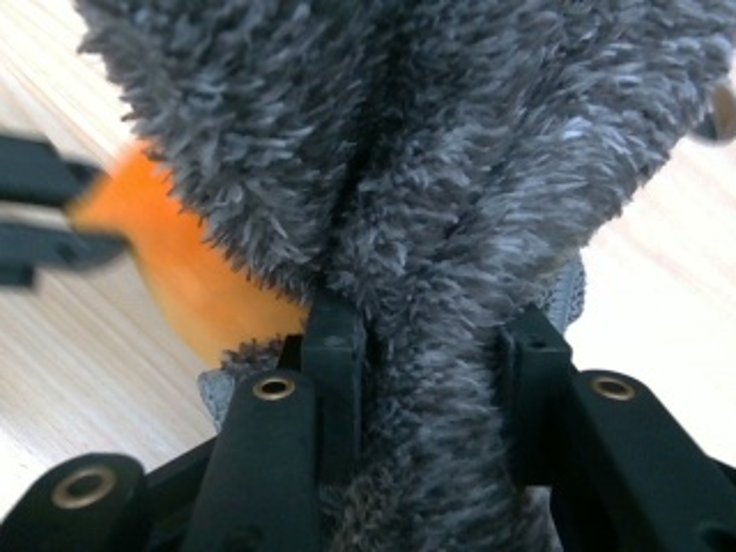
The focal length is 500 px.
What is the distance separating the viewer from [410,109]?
7.3 cm

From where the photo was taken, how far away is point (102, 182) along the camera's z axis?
10.9 centimetres

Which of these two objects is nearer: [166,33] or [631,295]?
[166,33]

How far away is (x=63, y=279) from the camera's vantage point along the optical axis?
193mm

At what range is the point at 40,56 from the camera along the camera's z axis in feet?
0.716

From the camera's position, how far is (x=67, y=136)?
21.0 cm

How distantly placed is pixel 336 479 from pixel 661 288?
0.713 feet

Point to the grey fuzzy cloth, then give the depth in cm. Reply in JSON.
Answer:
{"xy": [412, 139], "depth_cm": 7.4}

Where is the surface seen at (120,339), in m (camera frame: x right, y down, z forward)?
(-0.094, 0.024, 0.191)

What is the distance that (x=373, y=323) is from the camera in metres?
0.083

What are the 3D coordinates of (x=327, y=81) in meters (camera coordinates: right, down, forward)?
(-0.005, -0.025, 0.065)

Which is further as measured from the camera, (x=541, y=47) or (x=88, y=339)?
(x=88, y=339)

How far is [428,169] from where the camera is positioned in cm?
7.3

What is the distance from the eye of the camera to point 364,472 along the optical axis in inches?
3.16

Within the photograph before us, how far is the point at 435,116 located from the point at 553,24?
0.019 meters

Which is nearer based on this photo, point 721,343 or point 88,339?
point 88,339

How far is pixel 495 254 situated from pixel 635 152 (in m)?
0.024
